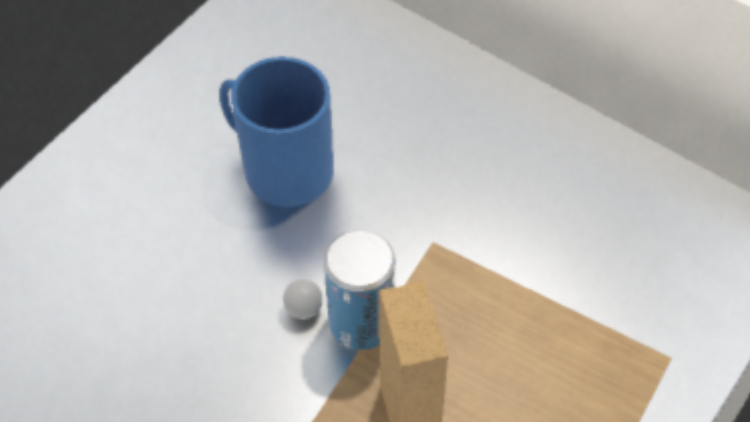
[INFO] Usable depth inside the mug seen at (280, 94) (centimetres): 12.3
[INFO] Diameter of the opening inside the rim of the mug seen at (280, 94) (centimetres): 8.8
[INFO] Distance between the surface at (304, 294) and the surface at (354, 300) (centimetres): 9.2
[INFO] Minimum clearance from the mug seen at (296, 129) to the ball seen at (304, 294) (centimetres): 10.5
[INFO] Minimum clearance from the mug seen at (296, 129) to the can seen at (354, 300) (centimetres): 12.3
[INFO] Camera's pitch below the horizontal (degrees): 56
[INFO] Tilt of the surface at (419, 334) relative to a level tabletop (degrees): 0
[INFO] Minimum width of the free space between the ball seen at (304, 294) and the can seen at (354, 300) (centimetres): 0.7
